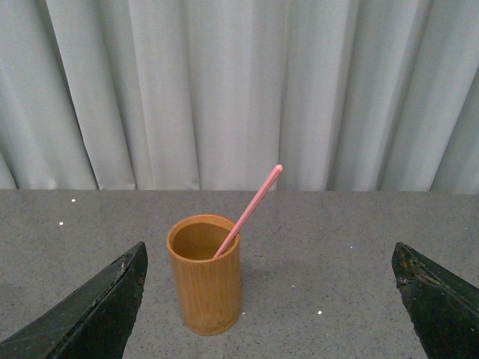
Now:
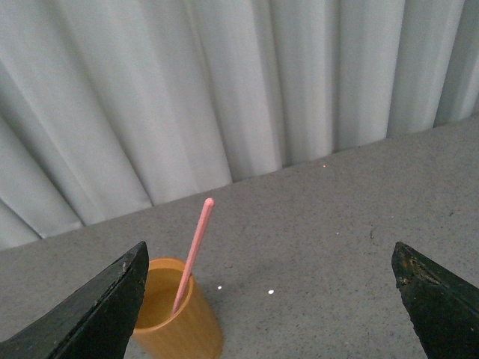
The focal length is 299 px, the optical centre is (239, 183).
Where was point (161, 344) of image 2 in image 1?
[198, 281]
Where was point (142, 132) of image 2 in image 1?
[214, 121]
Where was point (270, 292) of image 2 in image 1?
[292, 286]
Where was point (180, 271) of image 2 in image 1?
[228, 230]
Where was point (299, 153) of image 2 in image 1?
[344, 182]
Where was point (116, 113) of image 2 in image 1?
[199, 98]
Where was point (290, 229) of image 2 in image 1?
[322, 241]
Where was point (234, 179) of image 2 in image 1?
[279, 188]
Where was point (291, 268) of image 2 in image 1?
[316, 273]
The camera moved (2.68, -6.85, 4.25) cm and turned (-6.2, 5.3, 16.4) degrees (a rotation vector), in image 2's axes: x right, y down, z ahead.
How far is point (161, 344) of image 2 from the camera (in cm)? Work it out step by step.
Same point in image 1: (198, 281)
Lens distortion: small
Without the rotation = (198, 281) rotated by (6.2, -5.3, -16.4) degrees = (196, 259)
Parallax in y = 259 - 344 = -85 px
Pixels from centre = 259 - 183 = 76 px
Depth = (focal length * move down - pixels from centre * move ahead) / parallax = (299 * (-6.85) - 76 * 4.25) / (-85) = (-2048.15 - 323) / (-85) = -2371.15 / (-85) = 27.9 cm
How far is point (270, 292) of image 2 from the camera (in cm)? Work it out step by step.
Same point in image 1: (292, 286)
Lens distortion: small
Without the rotation = (292, 286) rotated by (6.2, -5.3, -16.4) degrees = (284, 236)
Parallax in y = 236 - 292 = -56 px
Pixels from centre = 236 - 183 = 53 px
Depth = (focal length * move down - pixels from centre * move ahead) / parallax = (299 * (-6.85) - 53 * 4.25) / (-56) = (-2048.15 - 225.25) / (-56) = -2273.4 / (-56) = 40.6 cm
